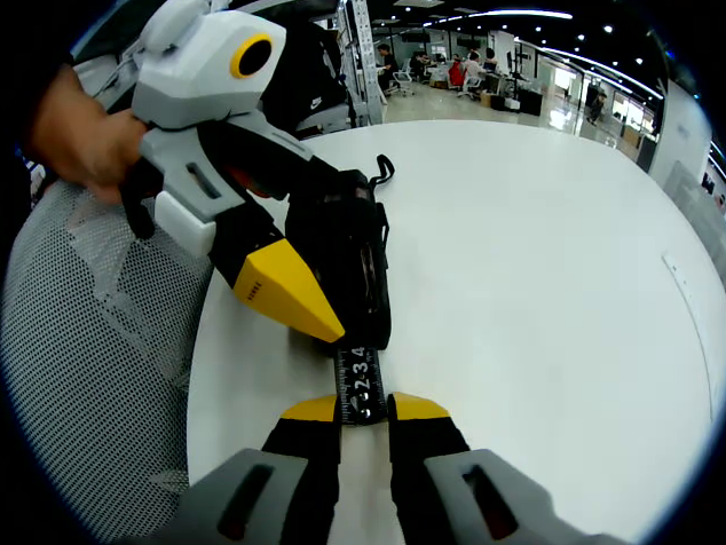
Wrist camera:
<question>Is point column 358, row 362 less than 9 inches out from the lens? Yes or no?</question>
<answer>yes</answer>
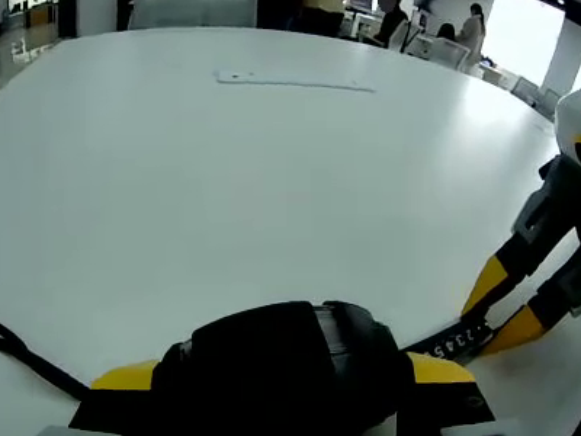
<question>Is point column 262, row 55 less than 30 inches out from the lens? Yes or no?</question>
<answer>yes</answer>
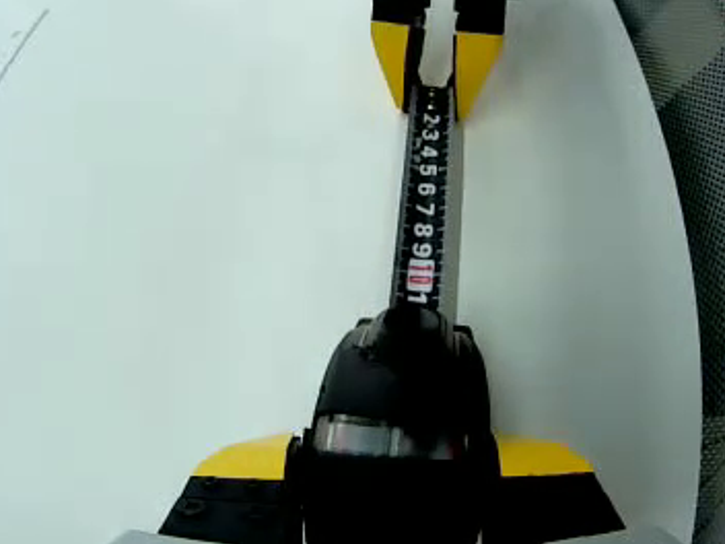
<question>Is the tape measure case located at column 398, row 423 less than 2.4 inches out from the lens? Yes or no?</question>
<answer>no</answer>
